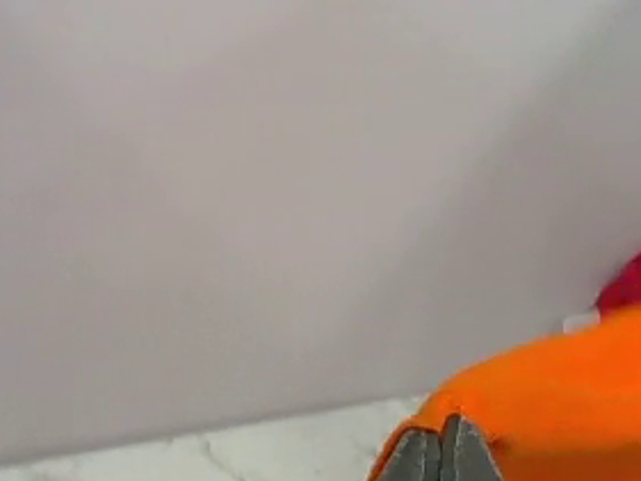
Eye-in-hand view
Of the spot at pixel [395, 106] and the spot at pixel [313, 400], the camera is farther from the spot at pixel [313, 400].
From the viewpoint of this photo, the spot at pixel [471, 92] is 0.908 meters away.
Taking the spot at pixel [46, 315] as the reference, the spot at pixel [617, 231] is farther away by 0.223 meters.
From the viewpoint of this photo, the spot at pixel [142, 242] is 0.861 meters away.
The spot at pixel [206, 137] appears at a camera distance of 0.833 meters.
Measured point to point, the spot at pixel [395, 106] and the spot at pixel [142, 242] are 0.273 meters apart.
